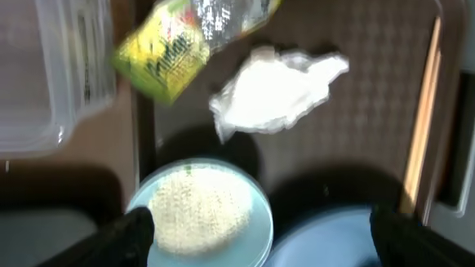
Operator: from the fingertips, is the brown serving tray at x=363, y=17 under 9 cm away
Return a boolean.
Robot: false
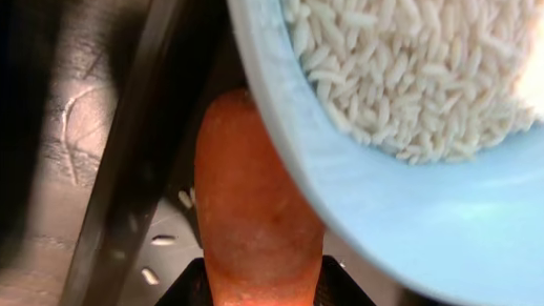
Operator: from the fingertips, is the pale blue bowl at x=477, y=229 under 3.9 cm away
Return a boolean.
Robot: false
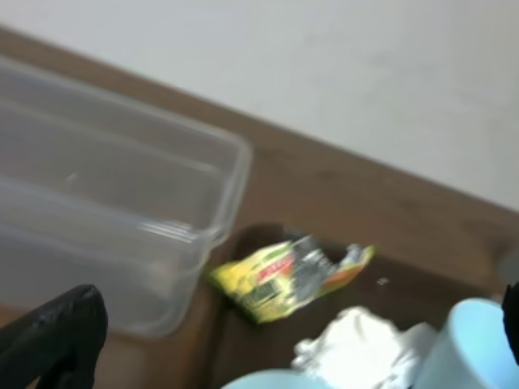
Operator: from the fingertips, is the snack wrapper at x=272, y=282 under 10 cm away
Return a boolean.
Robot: false
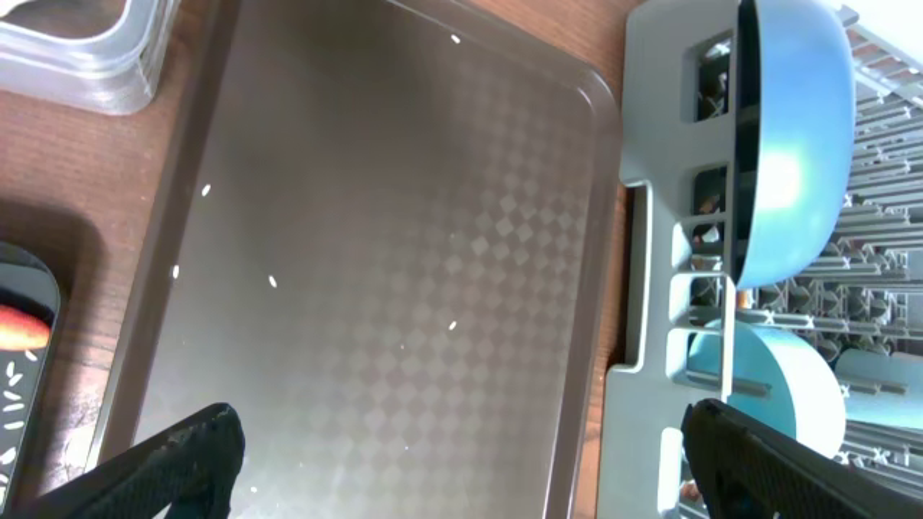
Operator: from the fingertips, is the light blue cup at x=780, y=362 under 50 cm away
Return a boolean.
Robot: true
